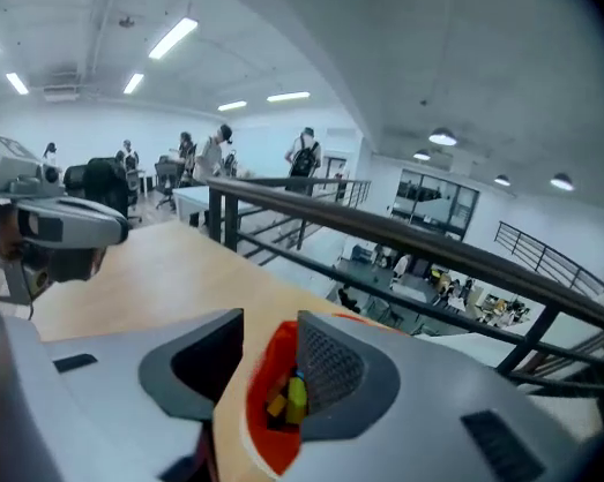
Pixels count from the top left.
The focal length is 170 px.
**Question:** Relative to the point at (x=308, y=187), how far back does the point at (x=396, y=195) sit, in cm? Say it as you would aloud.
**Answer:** Four hundred forty-five centimetres

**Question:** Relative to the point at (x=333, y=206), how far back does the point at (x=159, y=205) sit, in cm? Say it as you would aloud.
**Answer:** Two hundred sixty-two centimetres

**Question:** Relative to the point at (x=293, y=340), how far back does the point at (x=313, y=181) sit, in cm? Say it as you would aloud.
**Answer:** One hundred sixty-seven centimetres

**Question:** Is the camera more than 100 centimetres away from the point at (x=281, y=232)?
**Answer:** Yes

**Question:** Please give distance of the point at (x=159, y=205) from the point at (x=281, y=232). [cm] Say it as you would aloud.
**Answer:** Three hundred forty-two centimetres

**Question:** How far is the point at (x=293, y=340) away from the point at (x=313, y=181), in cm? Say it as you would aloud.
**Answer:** One hundred eighty-four centimetres

